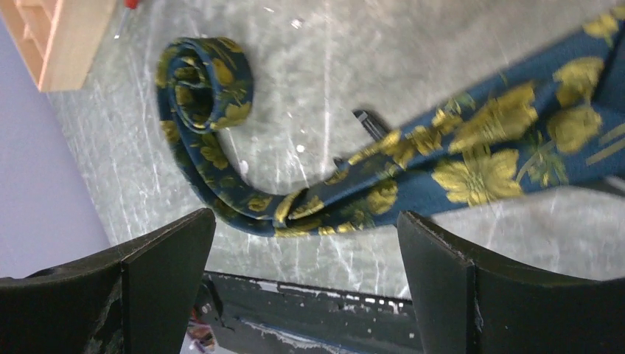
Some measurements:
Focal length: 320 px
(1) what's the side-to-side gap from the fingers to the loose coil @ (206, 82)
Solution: Approximately 8.7 cm left.
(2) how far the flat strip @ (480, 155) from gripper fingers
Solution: About 9.6 cm from the flat strip @ (480, 155).
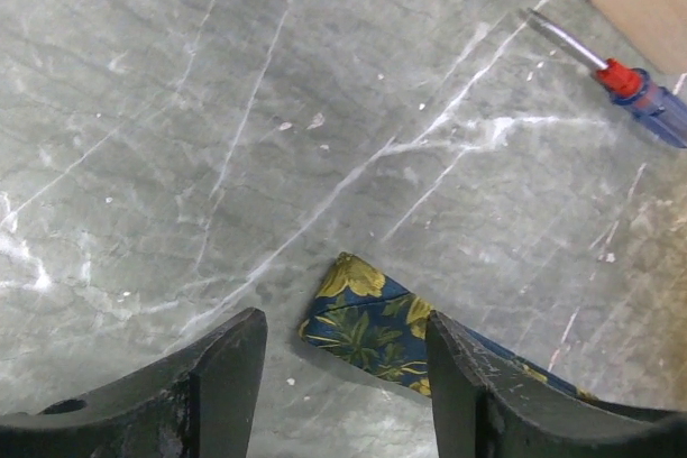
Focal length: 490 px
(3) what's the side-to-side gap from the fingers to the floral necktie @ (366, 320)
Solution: Approximately 0.7 cm right.
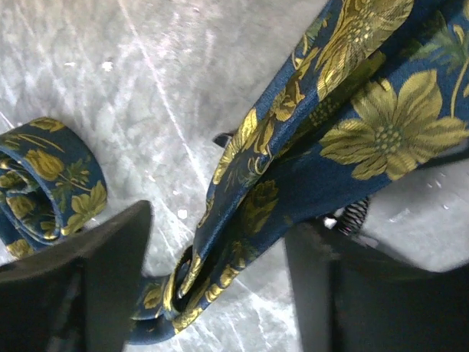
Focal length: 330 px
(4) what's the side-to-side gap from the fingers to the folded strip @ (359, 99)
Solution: Approximately 4.5 cm right.
